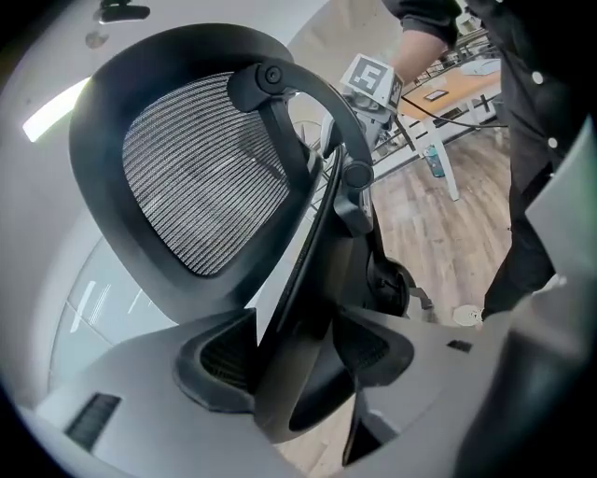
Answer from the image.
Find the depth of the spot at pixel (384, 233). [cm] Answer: About 112.7cm.
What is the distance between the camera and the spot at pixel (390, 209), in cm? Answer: About 122.1cm.
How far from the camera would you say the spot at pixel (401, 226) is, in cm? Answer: About 102.5cm.
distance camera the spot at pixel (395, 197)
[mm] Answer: About 1241mm.
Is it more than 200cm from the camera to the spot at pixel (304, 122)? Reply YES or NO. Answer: NO.
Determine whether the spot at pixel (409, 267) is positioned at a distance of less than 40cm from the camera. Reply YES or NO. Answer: NO.
